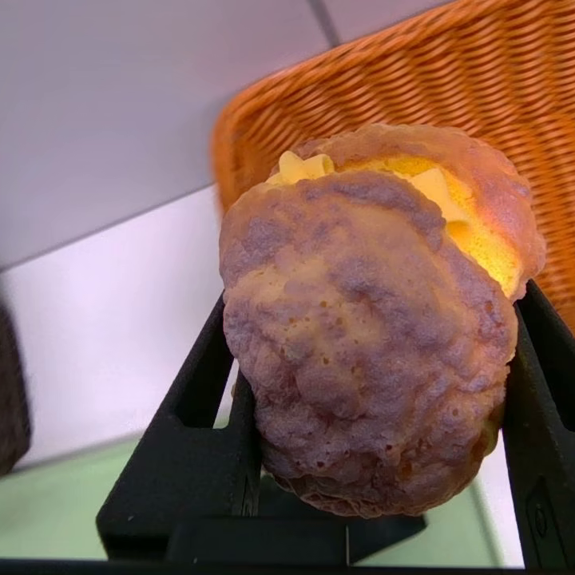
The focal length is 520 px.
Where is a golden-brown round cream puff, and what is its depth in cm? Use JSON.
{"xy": [372, 319], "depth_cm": 8.2}
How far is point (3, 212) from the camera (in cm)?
35.5
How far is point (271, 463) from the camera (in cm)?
9.4
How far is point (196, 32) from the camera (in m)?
0.248
